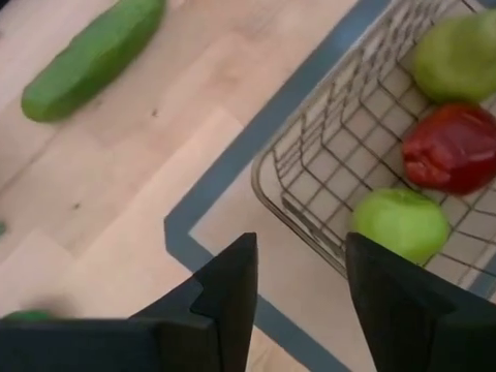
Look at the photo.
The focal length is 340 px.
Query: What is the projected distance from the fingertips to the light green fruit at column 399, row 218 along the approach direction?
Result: roughly 5.6 in
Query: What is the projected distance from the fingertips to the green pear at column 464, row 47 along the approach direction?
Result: roughly 7.6 in
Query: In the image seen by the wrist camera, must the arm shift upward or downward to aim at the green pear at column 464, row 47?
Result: up
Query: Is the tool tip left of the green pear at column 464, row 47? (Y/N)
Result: Y
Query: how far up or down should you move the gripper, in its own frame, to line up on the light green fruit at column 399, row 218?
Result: 2.2 in down
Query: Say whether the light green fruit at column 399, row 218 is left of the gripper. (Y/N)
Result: N
